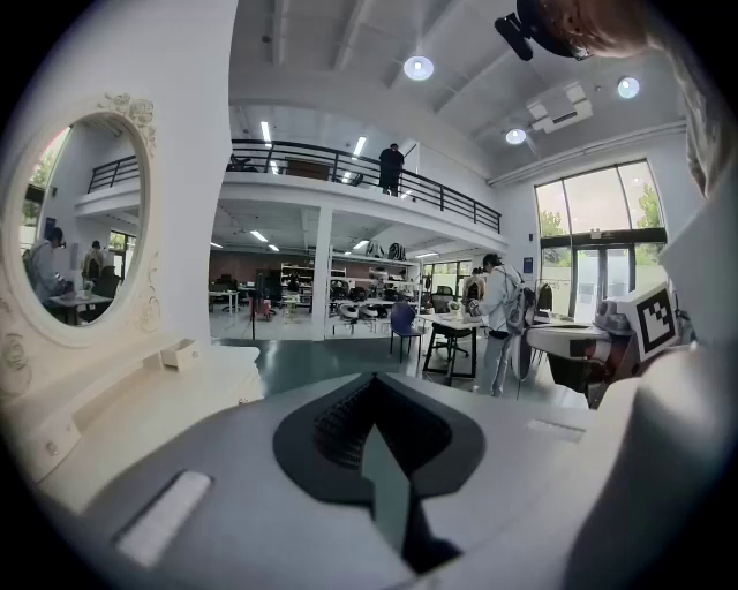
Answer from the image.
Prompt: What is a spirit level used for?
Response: It is used to check whether a surface is perfectly horizontal or vertical.

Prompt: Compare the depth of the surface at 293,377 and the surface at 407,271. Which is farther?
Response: I'd go with the surface at 407,271.

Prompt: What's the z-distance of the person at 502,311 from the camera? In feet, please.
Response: The person at 502,311 sits about 4 feet away.

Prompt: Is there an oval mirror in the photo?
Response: Yes, on the left.

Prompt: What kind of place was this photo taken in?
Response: It was taken in a large, open indoor workspace with a high ceiling and an upper level.

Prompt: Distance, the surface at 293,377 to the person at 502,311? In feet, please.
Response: Roughly 7 feet.

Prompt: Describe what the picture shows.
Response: A wide-angle view past a dark gripper shows a cream dressing table with a mirror, people, desks and chairs, and a railed balcony above.

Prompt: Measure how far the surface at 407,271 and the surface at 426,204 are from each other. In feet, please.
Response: Around 5 feet, point to point.

